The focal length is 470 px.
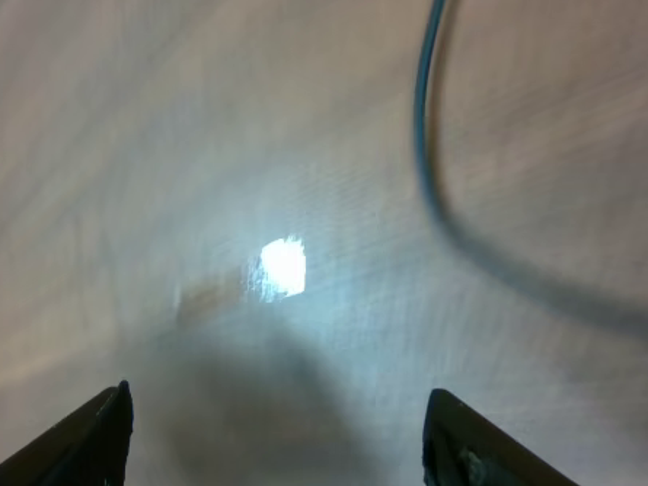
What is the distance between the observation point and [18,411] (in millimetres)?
359

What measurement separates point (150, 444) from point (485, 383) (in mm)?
188

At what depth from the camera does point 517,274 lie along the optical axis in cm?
14.9

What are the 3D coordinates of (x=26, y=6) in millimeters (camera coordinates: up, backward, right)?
(221, -410, -277)

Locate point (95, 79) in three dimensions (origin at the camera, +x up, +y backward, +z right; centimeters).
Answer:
(11.7, -32.0, -16.3)

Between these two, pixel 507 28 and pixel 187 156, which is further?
pixel 187 156

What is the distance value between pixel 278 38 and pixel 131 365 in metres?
0.197

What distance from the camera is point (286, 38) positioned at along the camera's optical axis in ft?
0.698

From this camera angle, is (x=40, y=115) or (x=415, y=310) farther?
(x=40, y=115)

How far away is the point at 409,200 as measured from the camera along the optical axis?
171 millimetres

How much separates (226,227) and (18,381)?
272 millimetres

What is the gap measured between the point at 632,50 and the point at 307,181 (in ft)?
0.374

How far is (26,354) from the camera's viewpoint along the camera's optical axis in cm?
35.7

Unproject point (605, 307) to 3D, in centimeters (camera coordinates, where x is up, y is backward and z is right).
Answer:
(-1.8, -13.6, 7.6)

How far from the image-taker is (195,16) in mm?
254

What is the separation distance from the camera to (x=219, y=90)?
238mm

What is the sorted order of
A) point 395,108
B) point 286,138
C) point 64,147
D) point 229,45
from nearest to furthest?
point 395,108 < point 286,138 < point 229,45 < point 64,147

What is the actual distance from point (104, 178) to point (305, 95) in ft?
0.566

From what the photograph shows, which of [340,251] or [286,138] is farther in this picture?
[286,138]

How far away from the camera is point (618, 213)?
0.135 m

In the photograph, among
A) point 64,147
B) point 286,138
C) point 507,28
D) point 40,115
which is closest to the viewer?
point 507,28

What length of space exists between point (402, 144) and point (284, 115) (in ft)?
0.203

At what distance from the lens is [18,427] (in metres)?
0.359
